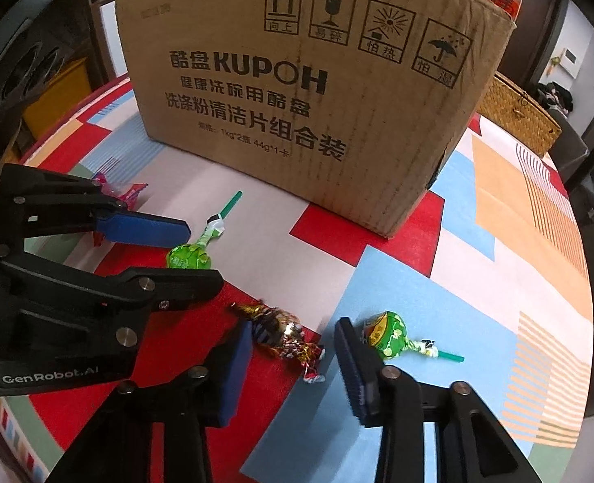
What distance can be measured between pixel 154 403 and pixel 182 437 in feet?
0.073

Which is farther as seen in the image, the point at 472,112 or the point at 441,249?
the point at 441,249

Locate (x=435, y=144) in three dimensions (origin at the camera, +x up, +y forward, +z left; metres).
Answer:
(0.042, 0.090, -0.059)

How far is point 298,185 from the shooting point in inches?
6.26

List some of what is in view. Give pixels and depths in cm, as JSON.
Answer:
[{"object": "foil candy", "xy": [279, 333], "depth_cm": 11.6}]

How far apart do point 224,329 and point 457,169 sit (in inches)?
10.11

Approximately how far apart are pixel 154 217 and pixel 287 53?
0.107 meters

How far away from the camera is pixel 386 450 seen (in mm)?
42

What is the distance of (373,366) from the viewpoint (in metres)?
0.077

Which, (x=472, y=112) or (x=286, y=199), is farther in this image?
(x=286, y=199)

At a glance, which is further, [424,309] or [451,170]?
[451,170]

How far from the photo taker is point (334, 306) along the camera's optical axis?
0.447 feet

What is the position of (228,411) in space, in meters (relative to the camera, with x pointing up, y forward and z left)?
(-0.053, 0.064, 0.022)

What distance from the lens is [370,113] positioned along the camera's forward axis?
9.6cm

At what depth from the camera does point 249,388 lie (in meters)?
0.110

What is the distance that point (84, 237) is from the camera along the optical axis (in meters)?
0.143

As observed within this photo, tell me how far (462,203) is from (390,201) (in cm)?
11.7

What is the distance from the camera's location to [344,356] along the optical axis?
0.300 ft
